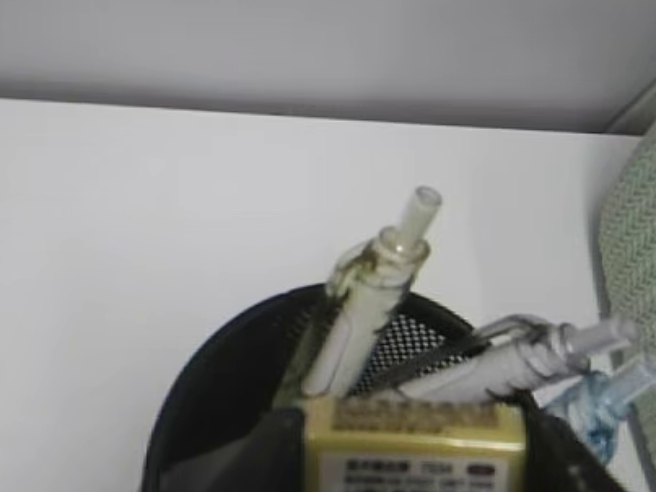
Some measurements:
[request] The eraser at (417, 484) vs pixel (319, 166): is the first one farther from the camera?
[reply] No
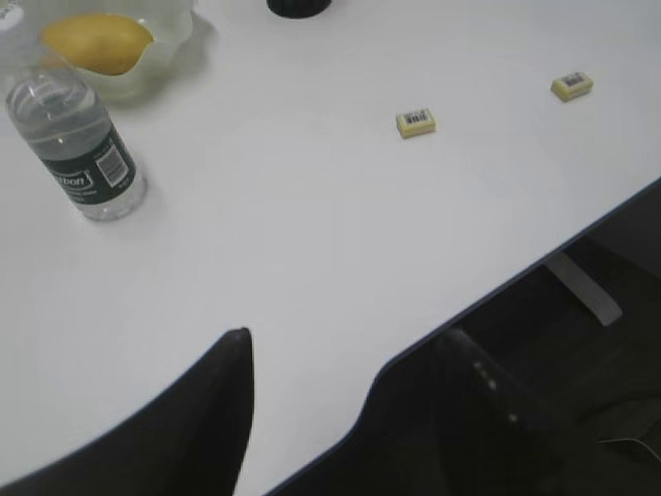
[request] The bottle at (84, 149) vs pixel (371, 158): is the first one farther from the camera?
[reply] No
